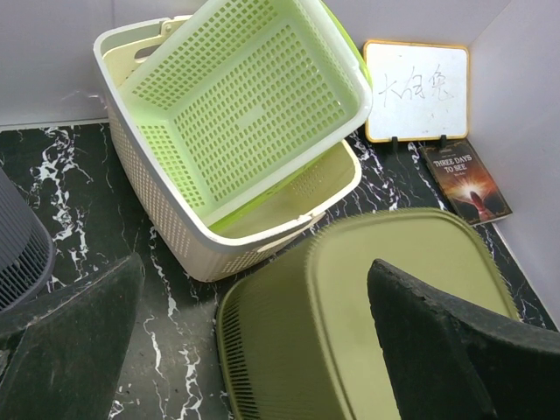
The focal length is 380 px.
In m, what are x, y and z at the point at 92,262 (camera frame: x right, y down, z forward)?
(-0.282, 0.079, 0.550)

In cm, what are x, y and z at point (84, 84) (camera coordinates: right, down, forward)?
(-32.8, -21.1, 61.5)

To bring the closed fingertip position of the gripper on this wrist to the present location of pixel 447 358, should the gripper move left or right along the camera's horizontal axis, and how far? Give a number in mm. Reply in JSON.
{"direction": "right", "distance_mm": 50}

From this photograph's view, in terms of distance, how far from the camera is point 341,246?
0.344 metres

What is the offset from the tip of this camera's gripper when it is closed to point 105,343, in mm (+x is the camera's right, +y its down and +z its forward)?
(-41, 19, -41)

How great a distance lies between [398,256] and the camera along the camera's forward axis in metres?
0.358

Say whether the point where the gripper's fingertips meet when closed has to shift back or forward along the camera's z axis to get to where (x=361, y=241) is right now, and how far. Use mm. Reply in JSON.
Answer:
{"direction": "forward", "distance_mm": 204}

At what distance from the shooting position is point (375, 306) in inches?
5.52

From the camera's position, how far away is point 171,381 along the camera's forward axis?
0.512m

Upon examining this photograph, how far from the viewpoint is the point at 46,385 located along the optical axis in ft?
0.250

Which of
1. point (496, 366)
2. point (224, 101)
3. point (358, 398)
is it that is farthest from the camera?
point (224, 101)

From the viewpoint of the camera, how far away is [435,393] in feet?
0.318

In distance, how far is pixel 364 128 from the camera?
34.74 inches

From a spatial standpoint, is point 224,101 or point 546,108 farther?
point 546,108

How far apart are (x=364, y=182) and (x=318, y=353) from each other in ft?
1.799

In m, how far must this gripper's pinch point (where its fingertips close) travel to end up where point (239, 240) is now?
0.281

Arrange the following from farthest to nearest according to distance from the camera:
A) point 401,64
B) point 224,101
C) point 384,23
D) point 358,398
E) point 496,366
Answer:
point 401,64, point 384,23, point 224,101, point 358,398, point 496,366

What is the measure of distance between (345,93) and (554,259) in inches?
25.22

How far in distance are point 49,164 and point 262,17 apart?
411 millimetres

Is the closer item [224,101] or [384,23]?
[224,101]

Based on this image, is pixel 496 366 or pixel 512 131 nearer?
pixel 496 366

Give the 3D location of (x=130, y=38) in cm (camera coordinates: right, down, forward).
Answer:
(-22.0, -25.4, 54.6)

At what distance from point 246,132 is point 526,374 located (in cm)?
57.9

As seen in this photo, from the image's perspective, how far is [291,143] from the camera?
583 millimetres

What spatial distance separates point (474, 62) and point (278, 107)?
1.942ft

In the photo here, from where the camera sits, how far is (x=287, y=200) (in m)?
0.682

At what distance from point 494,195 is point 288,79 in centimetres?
59.9
